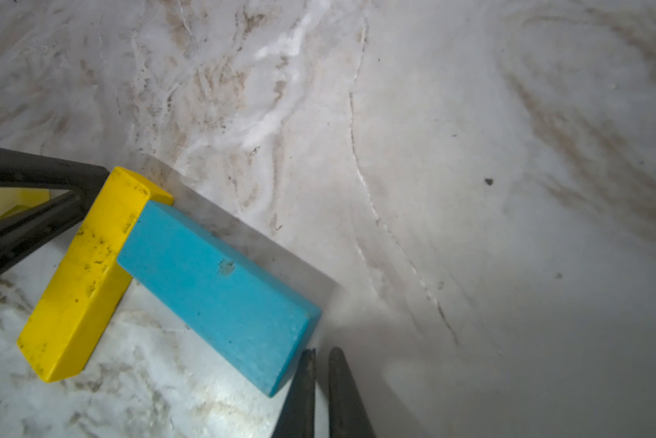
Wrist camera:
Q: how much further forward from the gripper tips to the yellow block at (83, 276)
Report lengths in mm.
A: About 32mm.
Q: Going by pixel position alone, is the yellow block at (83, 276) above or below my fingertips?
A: Above.
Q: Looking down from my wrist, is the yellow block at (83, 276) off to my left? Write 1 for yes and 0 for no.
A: 1
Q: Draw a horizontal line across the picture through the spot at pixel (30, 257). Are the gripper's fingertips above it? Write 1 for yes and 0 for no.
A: 0.
